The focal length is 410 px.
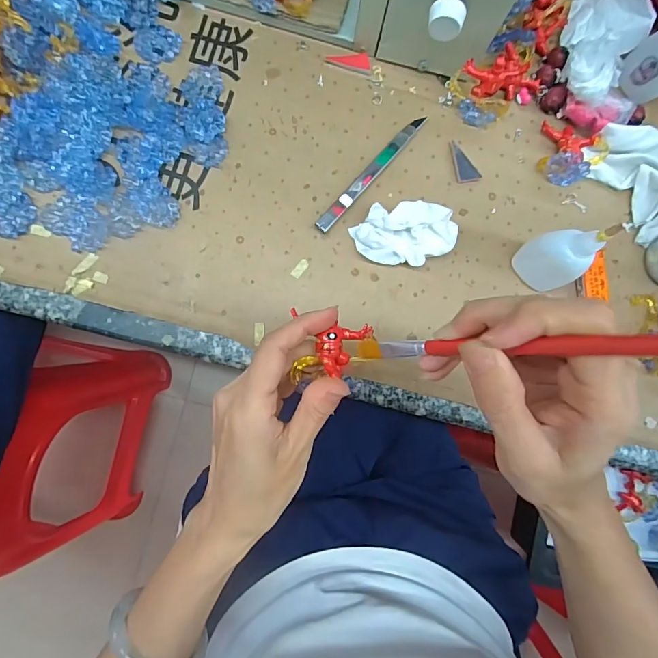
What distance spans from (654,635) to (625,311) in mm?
242

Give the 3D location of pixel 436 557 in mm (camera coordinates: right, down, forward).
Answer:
(95, 203, 371)

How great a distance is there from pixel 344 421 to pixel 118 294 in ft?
0.83

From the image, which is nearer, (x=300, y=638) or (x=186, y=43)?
(x=300, y=638)

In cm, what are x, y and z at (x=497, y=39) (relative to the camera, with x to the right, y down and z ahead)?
(14.9, -25.6, 36.3)

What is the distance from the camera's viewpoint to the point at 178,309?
0.34m

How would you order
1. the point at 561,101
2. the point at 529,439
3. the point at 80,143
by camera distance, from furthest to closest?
the point at 561,101 > the point at 80,143 > the point at 529,439

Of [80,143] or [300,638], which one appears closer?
[300,638]

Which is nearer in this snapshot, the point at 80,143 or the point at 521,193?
the point at 80,143

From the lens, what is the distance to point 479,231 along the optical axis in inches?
14.26

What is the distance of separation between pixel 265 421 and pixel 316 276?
16.1cm

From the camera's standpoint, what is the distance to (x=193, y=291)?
34.1 cm

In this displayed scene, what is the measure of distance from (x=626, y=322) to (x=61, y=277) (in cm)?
48.3

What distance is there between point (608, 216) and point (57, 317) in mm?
485

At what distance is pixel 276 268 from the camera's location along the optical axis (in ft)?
1.14

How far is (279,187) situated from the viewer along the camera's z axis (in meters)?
0.35

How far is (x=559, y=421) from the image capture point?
0.18m

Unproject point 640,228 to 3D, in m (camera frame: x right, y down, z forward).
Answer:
(0.281, -0.091, 0.371)

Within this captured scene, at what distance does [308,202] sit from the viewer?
35.4cm

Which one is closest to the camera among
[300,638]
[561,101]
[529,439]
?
[529,439]

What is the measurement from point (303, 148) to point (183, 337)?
19.1cm

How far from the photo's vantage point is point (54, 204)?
13.18 inches

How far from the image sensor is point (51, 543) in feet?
2.27
